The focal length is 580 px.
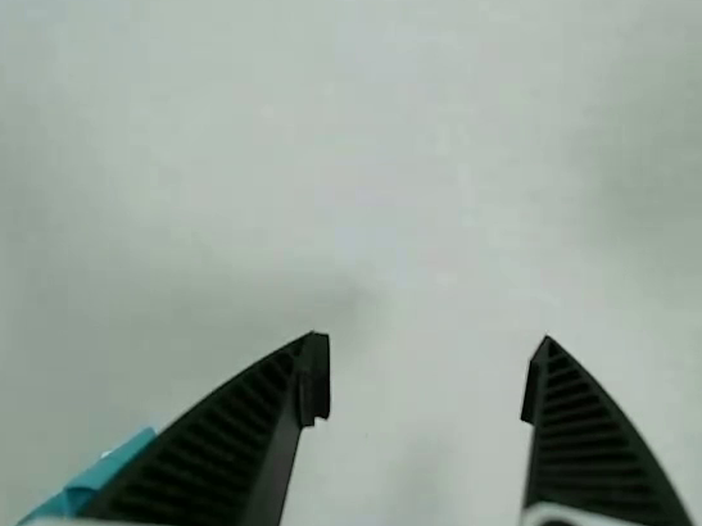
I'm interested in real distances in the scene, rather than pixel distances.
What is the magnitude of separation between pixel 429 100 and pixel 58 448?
174 millimetres

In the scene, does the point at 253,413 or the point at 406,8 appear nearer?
the point at 253,413

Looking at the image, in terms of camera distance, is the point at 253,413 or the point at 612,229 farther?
the point at 612,229

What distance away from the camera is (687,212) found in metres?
0.167

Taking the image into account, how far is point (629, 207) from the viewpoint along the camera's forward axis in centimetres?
17.0

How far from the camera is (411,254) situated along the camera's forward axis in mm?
181

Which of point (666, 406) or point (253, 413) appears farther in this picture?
point (666, 406)

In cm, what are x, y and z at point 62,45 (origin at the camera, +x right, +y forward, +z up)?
(-9.5, 19.3, 7.2)

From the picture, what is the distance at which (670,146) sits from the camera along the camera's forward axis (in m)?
0.167

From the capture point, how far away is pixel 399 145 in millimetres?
179

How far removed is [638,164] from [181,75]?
0.143 meters

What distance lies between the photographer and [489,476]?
0.182 metres

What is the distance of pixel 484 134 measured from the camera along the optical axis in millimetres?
174

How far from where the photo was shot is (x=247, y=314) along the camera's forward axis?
19.1 centimetres

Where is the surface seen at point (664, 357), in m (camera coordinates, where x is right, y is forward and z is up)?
(0.093, 0.171, -0.028)

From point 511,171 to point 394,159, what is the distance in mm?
35

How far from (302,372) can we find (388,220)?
79 mm

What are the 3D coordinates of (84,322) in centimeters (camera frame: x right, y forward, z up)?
(-9.2, 20.0, -2.0)

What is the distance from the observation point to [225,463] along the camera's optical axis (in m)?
0.089

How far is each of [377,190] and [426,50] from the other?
4.4 cm

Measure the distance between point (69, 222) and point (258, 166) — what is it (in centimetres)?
6.9
